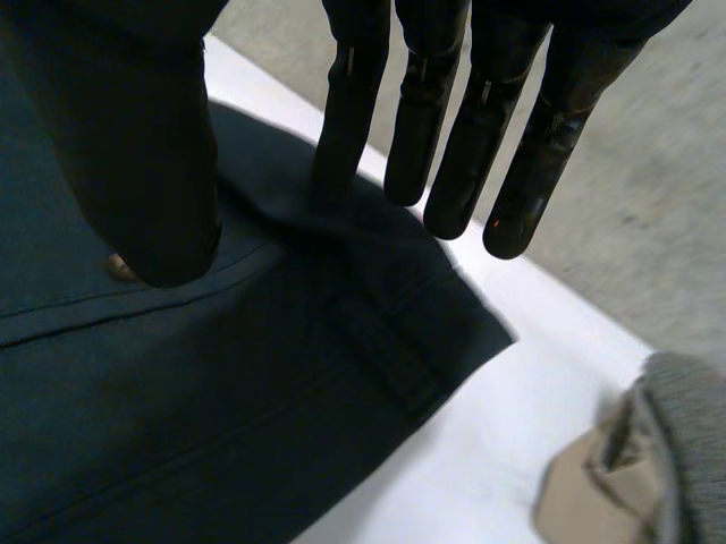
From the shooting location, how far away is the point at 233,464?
0.582 feet

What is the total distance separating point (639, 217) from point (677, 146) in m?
0.08

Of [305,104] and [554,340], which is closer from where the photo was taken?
[554,340]

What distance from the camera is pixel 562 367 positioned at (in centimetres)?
40.6

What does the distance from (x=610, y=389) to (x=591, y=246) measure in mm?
189

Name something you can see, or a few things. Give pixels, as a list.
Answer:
- garment (171, 387)

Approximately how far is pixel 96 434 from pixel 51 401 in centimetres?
2.1

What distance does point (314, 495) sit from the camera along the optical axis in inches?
7.27

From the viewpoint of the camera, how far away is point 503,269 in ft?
1.80

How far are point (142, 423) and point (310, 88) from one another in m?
0.57

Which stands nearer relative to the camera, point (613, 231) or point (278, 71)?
point (613, 231)

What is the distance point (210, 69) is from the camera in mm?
583

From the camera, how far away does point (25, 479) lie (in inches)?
5.72

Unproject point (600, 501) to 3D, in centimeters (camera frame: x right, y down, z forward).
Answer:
(12.1, 11.7, 22.1)

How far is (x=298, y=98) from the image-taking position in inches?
25.90

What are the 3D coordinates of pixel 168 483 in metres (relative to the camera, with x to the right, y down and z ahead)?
(-0.070, 0.079, 0.163)

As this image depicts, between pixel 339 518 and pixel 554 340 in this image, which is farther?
pixel 554 340

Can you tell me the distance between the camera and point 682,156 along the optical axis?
0.48 m
